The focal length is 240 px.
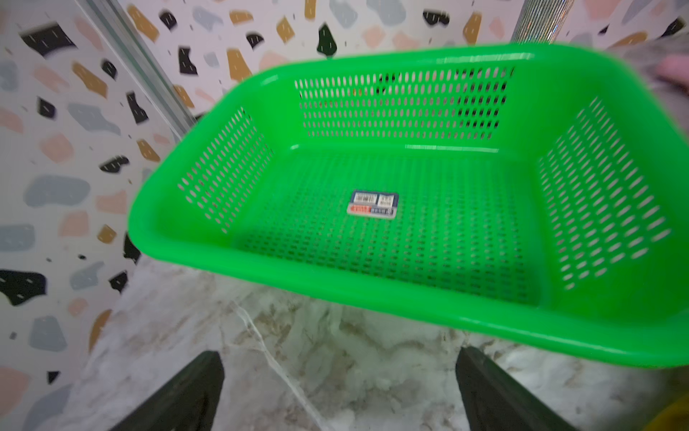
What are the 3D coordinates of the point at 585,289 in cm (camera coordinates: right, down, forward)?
(16.9, 4.4, 16.6)

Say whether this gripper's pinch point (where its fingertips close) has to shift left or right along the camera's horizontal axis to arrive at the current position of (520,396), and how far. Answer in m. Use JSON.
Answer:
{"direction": "right", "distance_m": 0.050}

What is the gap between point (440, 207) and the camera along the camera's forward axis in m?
0.253

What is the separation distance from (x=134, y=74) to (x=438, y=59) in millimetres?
455

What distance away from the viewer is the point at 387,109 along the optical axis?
28.1cm

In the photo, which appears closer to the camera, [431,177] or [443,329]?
[443,329]

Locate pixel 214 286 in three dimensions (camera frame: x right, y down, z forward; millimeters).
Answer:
(-135, 65, 256)

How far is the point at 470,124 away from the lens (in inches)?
10.59

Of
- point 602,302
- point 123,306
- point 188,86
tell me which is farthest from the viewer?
point 188,86

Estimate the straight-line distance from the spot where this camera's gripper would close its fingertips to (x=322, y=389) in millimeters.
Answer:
115

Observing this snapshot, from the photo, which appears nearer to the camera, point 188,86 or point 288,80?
point 288,80

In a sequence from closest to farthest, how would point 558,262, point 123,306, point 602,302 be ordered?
point 602,302, point 558,262, point 123,306

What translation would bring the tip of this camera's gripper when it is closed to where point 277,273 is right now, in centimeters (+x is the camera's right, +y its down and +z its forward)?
(-3.7, -2.2, 4.5)

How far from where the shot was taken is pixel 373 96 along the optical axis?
10.76 inches

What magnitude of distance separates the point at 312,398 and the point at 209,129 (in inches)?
9.76

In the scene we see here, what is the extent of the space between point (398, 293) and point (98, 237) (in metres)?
0.398

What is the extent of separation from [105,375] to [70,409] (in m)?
0.031

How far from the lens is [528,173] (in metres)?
0.259

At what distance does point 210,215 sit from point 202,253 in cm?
9.9

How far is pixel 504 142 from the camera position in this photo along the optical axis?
270 mm

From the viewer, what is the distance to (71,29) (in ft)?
1.020

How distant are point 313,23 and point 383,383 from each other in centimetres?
44.8

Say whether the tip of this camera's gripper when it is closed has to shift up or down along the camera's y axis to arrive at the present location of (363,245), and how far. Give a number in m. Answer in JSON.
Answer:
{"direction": "up", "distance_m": 0.027}

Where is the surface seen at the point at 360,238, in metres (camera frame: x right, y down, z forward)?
(0.020, 0.017, 0.248)

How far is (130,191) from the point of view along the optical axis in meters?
0.363

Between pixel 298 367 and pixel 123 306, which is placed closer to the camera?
pixel 298 367

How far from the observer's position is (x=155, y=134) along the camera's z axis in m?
0.414
